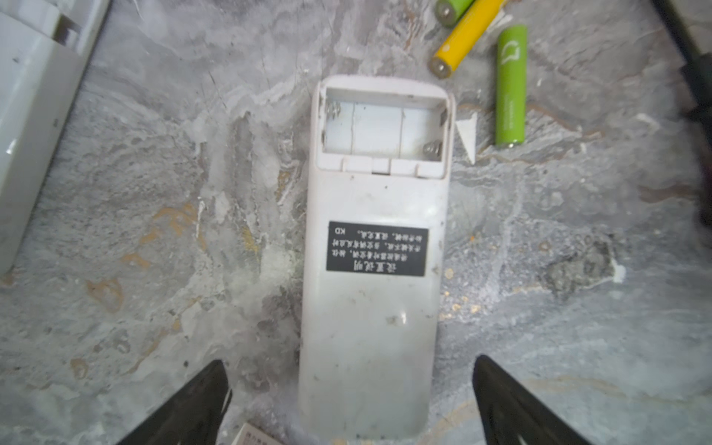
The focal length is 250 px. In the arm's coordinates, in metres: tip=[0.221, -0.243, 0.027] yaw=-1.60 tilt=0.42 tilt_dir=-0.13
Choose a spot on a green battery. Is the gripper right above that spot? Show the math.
Green battery: pixel (513, 38)
Spot straight below the gripper: (345, 368)
Error right in the image ≈ 0.066 m
Error up in the image ≈ 0.121 m
Image right, in the arm's axes = (cos(yaw), sin(yaw)) = (cos(-1.60), sin(-1.60)) = (-0.029, -1.000)
Image up, in the arm's axes = (-sin(yaw), cos(yaw)) = (1.000, -0.029)
Move = error right × image right + error up × image up = 0.066 × (-0.029, -1.000) + 0.121 × (1.000, -0.029) = (0.119, -0.070) m
Target = tip + move = (0.221, -0.243) + (0.119, -0.070) = (0.340, -0.313) m
Distance to move = √(0.119² + (-0.070)²) = 0.138 m
Lined up (within 0.02 m)? 0.138 ≥ 0.02, so no
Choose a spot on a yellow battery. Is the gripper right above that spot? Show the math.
Yellow battery: pixel (465, 31)
Spot straight below the gripper: (345, 368)
Error right in the image ≈ 0.047 m
Error up in the image ≈ 0.122 m
Image right, in the arm's axes = (cos(yaw), sin(yaw)) = (cos(-1.60), sin(-1.60)) = (-0.029, -1.000)
Image up, in the arm's axes = (-sin(yaw), cos(yaw)) = (1.000, -0.029)
Move = error right × image right + error up × image up = 0.047 × (-0.029, -1.000) + 0.122 × (1.000, -0.029) = (0.121, -0.051) m
Target = tip + move = (0.221, -0.243) + (0.121, -0.051) = (0.342, -0.294) m
Distance to move = √(0.121² + (-0.051)²) = 0.131 m
Lined up (within 0.02 m)? 0.131 ≥ 0.02, so no
